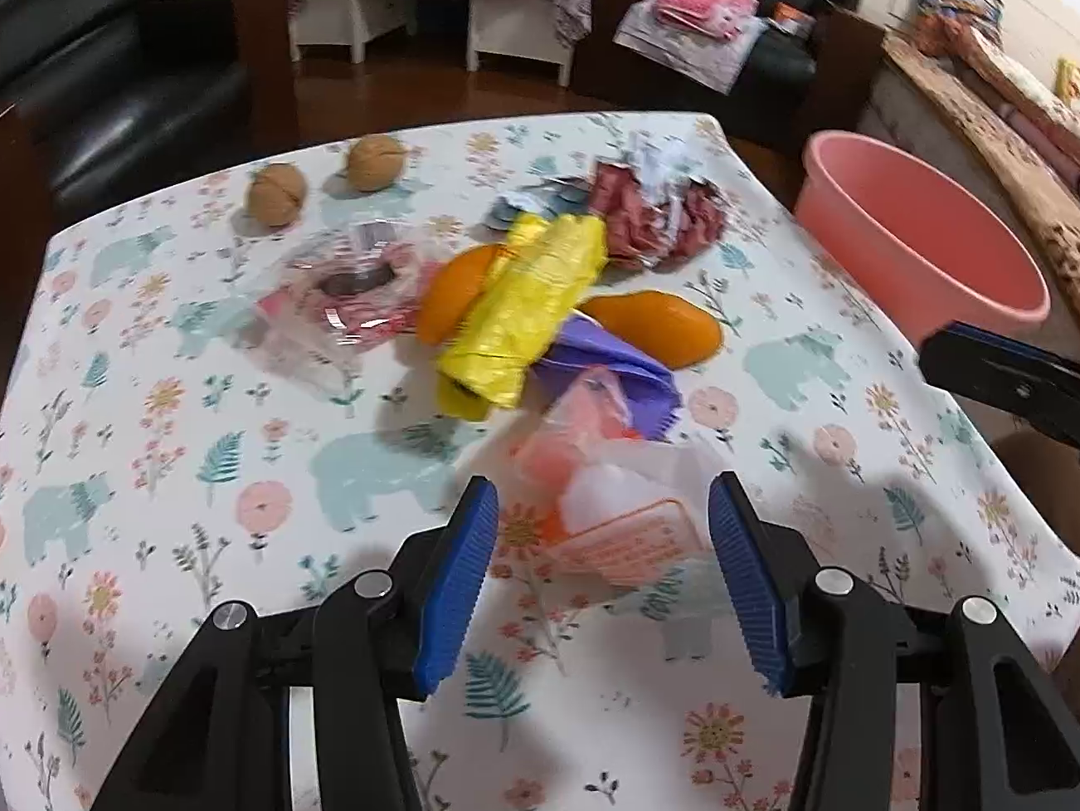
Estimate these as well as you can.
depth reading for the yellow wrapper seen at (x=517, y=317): 7 inches
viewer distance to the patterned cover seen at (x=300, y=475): 6 inches
